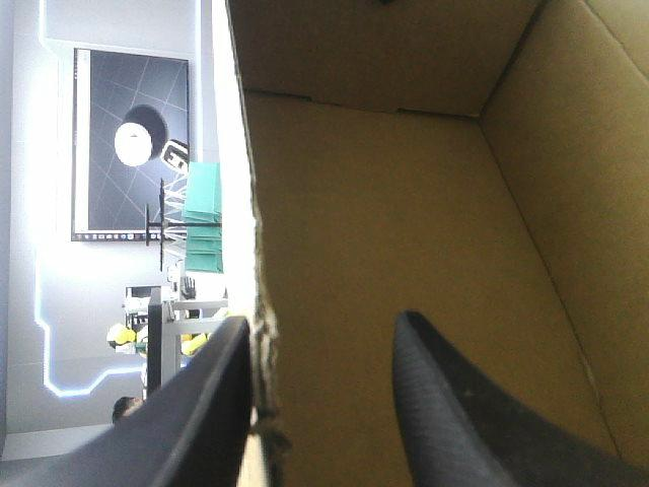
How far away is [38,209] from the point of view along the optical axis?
4.838 m

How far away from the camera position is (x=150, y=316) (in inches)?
77.50

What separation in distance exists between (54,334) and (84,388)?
24.22 inches

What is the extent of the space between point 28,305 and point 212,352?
219.23 inches

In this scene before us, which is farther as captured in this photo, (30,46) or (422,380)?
(30,46)

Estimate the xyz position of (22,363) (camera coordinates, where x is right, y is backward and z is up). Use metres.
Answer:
(-2.848, -4.852, -1.396)

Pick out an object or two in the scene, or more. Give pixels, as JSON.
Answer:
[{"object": "floor", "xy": [406, 223]}]

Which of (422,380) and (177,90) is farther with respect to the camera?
(177,90)

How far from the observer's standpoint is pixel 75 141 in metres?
4.931

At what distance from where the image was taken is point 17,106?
15.619ft

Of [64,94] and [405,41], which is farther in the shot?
[64,94]

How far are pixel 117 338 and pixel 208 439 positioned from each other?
3525mm

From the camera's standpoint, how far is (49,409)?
494.4 centimetres

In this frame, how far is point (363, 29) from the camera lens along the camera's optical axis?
269 millimetres

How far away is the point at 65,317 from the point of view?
494.9 centimetres

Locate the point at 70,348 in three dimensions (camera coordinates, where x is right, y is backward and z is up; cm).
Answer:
(-245.2, -496.8, -128.1)

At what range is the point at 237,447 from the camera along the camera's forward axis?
0.099 metres

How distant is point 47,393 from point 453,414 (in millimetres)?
5787
